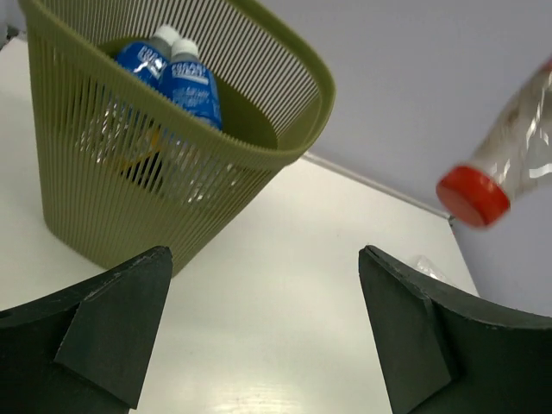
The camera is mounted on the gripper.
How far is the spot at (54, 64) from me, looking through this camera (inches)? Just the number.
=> 8.6
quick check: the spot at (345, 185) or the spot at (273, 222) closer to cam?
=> spot at (273, 222)
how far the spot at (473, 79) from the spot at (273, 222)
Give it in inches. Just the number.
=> 20.0
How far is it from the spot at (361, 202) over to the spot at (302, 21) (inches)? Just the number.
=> 16.2
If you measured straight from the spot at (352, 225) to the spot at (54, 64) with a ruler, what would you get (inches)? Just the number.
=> 24.4
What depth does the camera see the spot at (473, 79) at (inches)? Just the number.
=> 27.1
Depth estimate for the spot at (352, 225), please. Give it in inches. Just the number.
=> 29.1
